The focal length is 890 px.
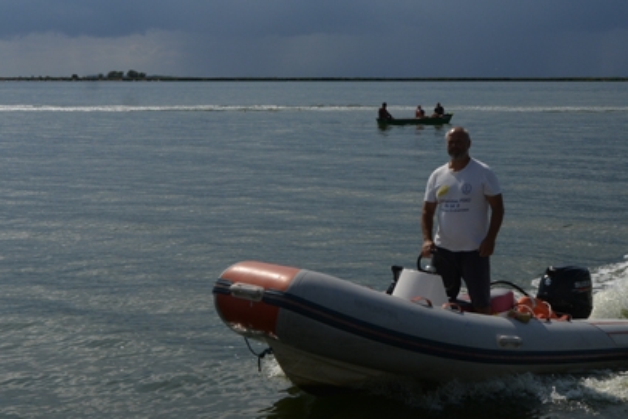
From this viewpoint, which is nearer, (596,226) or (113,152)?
(596,226)

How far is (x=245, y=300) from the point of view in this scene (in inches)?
306

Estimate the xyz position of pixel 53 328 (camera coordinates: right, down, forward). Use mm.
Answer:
(-3080, 1389, 10987)

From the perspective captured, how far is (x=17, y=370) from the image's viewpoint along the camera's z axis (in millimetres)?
9545

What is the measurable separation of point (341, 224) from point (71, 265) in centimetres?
548

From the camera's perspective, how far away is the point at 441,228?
29.2 ft

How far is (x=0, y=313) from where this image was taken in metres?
11.7

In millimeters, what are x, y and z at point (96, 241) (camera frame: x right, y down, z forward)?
(-3916, 560, 16545)

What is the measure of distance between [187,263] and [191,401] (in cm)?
615

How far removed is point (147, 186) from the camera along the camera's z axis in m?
24.8

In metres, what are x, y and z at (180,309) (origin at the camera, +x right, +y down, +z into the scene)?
(-1.71, 1.27, 11.78)

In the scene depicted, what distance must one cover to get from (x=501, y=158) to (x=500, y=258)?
59.1ft

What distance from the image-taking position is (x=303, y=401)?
336 inches

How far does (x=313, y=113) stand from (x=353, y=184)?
47389 mm

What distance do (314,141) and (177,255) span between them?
1053 inches

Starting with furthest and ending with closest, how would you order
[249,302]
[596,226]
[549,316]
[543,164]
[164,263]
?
[543,164], [596,226], [164,263], [549,316], [249,302]

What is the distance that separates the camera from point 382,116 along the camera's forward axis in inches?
1971

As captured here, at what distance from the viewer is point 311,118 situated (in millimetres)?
63883

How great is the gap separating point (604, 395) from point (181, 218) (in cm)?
1200

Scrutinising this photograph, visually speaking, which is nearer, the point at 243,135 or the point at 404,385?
the point at 404,385

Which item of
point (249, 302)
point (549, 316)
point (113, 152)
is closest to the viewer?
point (249, 302)

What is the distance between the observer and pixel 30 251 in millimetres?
15661

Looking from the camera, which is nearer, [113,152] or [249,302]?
[249,302]
